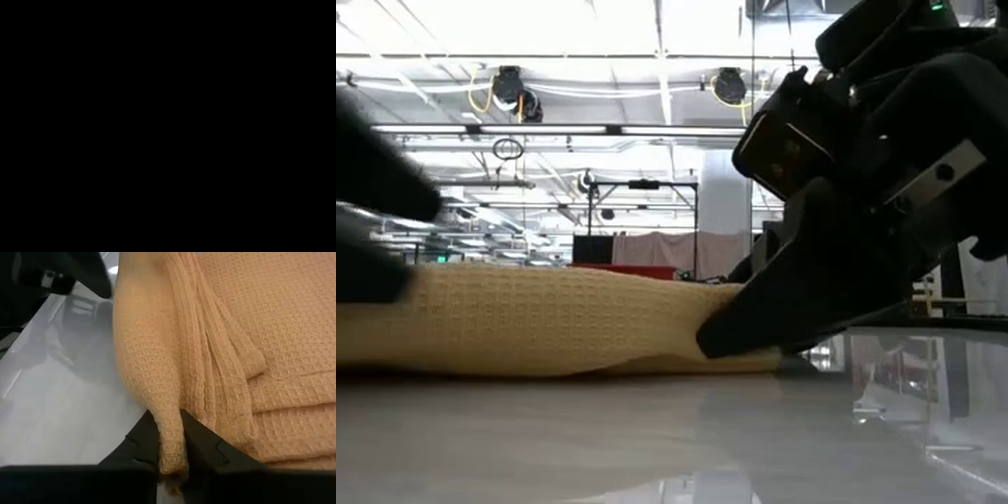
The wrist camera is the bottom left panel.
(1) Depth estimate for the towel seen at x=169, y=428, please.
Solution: Somewhere near 8.4 centimeters.
